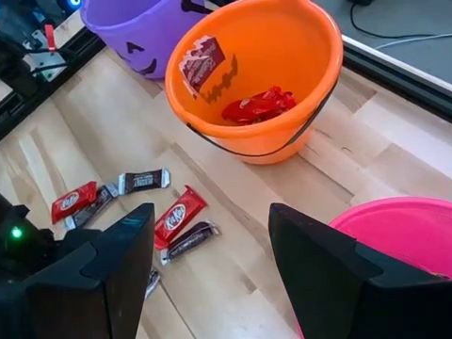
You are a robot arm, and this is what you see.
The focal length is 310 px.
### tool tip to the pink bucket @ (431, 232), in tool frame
right 6.5 inches, down 2.6 inches, forward 3.7 inches

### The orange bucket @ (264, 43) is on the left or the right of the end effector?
right

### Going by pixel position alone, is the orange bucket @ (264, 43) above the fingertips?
yes

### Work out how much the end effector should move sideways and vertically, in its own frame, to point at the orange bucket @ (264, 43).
right 2.9 inches, up 2.6 inches

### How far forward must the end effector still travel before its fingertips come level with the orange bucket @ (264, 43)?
about 11.3 inches

